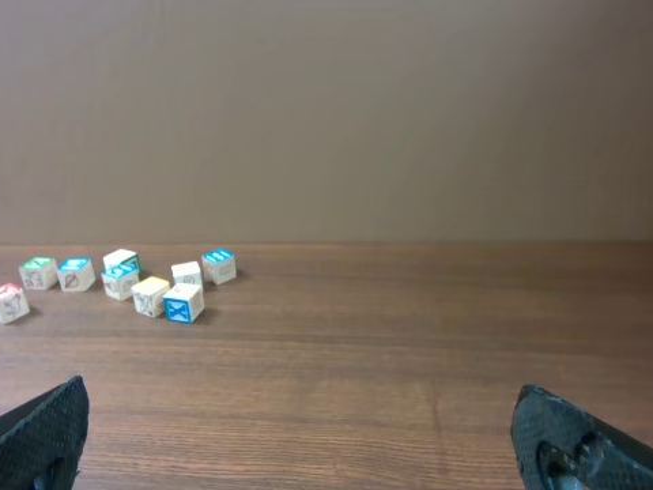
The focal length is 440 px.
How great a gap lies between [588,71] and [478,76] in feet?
0.432

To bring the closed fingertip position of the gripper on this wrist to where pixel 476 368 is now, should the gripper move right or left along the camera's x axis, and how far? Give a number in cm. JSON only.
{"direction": "right", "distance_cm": 13.7}

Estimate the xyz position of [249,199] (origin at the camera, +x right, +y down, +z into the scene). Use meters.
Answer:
(-0.110, -0.065, 0.621)

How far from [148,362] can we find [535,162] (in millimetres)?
532

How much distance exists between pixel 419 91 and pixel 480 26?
0.323ft

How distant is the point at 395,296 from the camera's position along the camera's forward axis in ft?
1.668

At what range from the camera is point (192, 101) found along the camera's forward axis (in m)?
0.562

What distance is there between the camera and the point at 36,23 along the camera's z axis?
1.706 ft

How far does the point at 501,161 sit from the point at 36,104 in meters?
0.625

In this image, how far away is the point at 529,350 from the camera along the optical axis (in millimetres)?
418

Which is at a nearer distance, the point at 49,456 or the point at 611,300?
the point at 49,456

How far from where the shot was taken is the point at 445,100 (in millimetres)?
565

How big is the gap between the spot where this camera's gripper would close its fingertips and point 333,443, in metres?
0.250

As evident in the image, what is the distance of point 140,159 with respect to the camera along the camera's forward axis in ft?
1.954

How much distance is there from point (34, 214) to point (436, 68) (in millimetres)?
600

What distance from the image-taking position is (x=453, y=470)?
30.1 cm

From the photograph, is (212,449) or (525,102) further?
(525,102)

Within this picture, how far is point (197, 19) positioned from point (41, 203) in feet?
1.157

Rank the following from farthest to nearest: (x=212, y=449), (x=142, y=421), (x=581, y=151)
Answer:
(x=581, y=151)
(x=142, y=421)
(x=212, y=449)

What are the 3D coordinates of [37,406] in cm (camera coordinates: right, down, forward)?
(-5.2, 2.9, 7.5)

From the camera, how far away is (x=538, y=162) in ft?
1.969

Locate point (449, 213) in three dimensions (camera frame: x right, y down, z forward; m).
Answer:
(0.172, -0.045, 0.631)

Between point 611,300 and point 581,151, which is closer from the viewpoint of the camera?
point 611,300

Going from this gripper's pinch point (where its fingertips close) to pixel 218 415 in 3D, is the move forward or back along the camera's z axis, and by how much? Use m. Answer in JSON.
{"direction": "forward", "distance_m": 0.246}

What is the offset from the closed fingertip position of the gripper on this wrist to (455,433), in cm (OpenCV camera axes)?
(10.0, 10.4, 23.4)

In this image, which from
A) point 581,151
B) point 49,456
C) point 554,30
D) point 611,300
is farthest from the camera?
point 581,151

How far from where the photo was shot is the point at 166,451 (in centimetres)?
30.9
